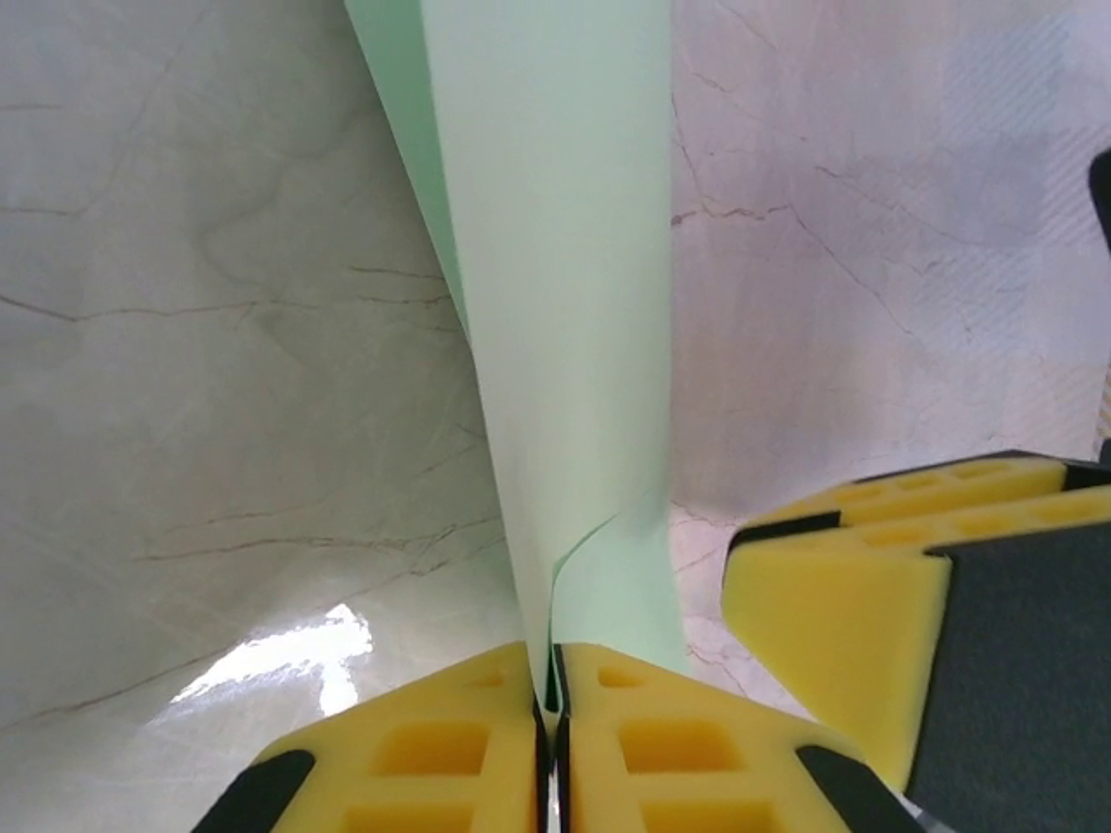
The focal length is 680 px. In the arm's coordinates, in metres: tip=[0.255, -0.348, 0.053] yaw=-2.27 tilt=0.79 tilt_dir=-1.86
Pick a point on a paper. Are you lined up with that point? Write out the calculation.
Paper: at (556, 261)
Where the gripper would land if lowered vertically: (413, 598)
Error right in the image ~ 0.032 m
Error up in the image ~ 0.058 m
Image right, in the arm's axes = (cos(yaw), sin(yaw)) = (cos(-2.27), sin(-2.27)) = (-0.644, -0.765)
Image up, in the arm's axes = (-sin(yaw), cos(yaw)) = (0.765, -0.644)
Move = error right * image right + error up * image up = 0.032 * (-0.644, -0.765) + 0.058 * (0.765, -0.644) = (0.024, -0.062) m
Goal = tip + move = (0.255, -0.348) + (0.024, -0.062) = (0.279, -0.410) m
Distance to move = sqrt(0.024**2 + (-0.062)**2) = 0.066 m
Lined up (within 0.02 m)? 0.066 >= 0.02, so no
